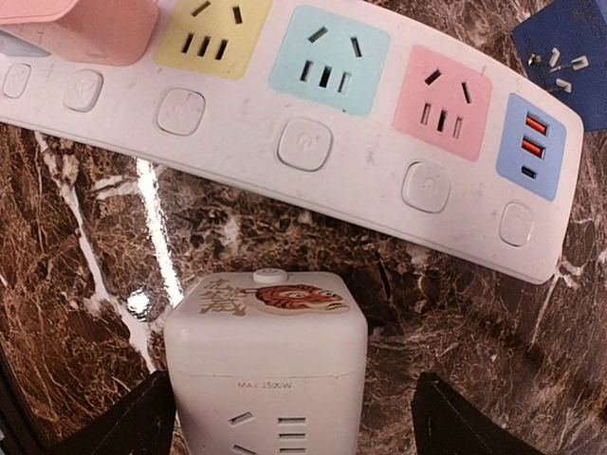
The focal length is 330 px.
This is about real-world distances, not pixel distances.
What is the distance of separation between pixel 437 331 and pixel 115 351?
0.157 metres

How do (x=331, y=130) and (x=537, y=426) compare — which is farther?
(x=537, y=426)

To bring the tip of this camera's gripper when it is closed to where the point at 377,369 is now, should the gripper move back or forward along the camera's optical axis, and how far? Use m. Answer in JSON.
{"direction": "forward", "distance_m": 0.047}

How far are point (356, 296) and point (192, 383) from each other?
0.262 feet

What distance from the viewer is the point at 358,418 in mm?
84

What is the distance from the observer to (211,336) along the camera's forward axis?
0.077 m

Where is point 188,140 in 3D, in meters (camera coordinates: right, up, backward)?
(-0.034, 0.028, -0.097)

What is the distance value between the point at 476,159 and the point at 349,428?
0.316 ft

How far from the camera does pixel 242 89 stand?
96 mm

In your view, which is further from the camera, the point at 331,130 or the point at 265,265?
the point at 265,265

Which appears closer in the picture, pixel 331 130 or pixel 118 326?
pixel 331 130

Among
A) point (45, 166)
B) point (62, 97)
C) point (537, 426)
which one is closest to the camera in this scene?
point (62, 97)

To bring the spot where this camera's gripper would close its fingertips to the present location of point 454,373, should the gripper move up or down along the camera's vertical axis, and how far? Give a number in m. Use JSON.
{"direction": "down", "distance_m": 0.022}

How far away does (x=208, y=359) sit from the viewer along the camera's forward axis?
77mm

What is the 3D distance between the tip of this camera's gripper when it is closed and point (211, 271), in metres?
0.063

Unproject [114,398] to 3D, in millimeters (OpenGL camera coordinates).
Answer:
(-97, -92, -140)

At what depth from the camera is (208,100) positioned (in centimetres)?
9.6

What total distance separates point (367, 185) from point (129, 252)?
0.341 ft

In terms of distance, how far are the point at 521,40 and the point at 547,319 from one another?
0.151 metres

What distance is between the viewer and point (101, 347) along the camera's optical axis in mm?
136

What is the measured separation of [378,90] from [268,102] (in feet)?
0.117

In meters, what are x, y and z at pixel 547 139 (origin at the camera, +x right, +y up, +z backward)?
(0.100, 0.035, -0.099)

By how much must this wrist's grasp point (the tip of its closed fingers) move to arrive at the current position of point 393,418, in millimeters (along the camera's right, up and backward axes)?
(51, -47, -51)

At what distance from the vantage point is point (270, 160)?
0.098 m

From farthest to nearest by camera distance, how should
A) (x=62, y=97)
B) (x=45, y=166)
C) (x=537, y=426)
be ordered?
(x=537, y=426), (x=45, y=166), (x=62, y=97)

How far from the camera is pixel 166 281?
13.3 cm

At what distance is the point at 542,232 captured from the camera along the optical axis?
103 millimetres
